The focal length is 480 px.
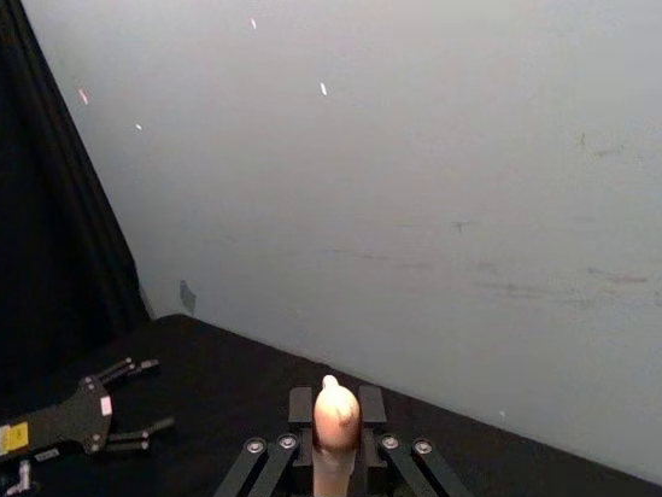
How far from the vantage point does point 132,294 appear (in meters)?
1.035

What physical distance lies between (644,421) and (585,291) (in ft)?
0.390

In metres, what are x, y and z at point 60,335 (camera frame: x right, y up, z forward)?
(-0.565, -0.183, 0.966)

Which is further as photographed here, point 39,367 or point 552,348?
point 39,367

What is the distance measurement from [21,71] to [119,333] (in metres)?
0.556

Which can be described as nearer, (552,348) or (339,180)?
(552,348)

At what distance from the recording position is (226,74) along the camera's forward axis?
0.563 meters

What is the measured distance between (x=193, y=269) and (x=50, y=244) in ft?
1.141

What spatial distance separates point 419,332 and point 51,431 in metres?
0.368

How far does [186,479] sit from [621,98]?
0.527 m

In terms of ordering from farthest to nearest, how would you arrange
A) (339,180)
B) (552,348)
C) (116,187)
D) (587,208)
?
(116,187), (339,180), (552,348), (587,208)

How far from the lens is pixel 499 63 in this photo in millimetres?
351

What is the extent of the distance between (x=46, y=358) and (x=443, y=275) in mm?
868

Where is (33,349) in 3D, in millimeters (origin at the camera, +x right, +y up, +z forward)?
(-602, -204, 929)

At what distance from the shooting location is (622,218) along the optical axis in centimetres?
33.9

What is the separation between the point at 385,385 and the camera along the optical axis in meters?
0.595

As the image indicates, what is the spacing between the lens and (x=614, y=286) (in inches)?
14.25

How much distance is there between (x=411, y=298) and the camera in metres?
0.507

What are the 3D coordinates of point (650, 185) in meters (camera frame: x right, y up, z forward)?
(0.211, 0.042, 0.320)

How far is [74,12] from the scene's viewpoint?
756 millimetres

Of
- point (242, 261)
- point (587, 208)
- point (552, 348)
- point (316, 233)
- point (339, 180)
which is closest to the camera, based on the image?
point (587, 208)

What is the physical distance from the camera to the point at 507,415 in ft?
1.580

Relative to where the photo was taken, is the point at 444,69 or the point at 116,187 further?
the point at 116,187
